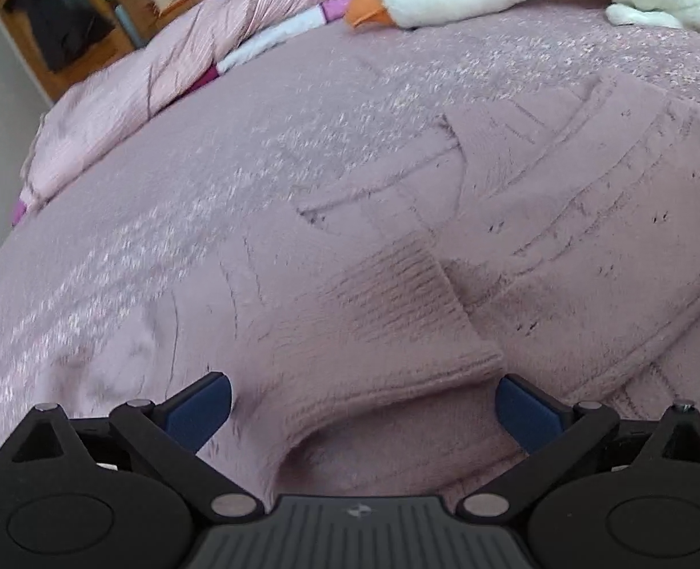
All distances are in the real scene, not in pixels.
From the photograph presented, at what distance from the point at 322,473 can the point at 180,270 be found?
0.710 ft

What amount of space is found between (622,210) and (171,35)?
1046mm

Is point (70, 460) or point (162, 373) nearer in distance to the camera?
point (70, 460)

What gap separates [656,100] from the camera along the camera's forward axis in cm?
21.3

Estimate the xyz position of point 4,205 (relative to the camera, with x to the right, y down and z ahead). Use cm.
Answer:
(-201.5, -45.0, 185.1)

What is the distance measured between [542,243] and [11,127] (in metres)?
3.180

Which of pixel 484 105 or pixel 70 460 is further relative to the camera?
pixel 484 105

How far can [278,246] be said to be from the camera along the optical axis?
267 mm

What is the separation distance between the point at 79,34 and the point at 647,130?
314.8 cm

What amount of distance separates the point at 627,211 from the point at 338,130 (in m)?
0.262

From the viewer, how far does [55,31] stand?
6.503ft

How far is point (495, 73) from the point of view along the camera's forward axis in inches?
13.21

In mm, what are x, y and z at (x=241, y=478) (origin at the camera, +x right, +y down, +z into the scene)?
(-47, 82, 165)

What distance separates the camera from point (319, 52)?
0.631 metres

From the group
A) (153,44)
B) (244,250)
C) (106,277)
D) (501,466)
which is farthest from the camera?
(153,44)

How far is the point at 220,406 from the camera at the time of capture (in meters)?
0.132

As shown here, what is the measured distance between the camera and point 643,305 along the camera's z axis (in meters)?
0.147

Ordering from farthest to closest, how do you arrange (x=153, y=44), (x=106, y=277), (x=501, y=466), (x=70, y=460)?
(x=153, y=44) → (x=106, y=277) → (x=501, y=466) → (x=70, y=460)

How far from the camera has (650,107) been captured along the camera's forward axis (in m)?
0.216

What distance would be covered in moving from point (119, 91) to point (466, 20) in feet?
2.516

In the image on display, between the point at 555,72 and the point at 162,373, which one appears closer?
the point at 162,373

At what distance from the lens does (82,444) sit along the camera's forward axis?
70 millimetres

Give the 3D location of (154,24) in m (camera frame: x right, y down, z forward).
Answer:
(-1.360, -1.770, 2.318)
